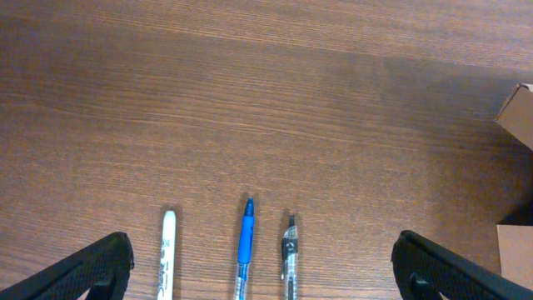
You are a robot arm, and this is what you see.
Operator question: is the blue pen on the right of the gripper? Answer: No
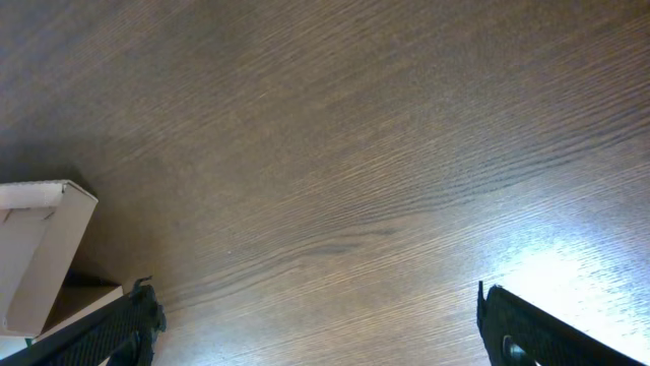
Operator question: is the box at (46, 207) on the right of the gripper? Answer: No
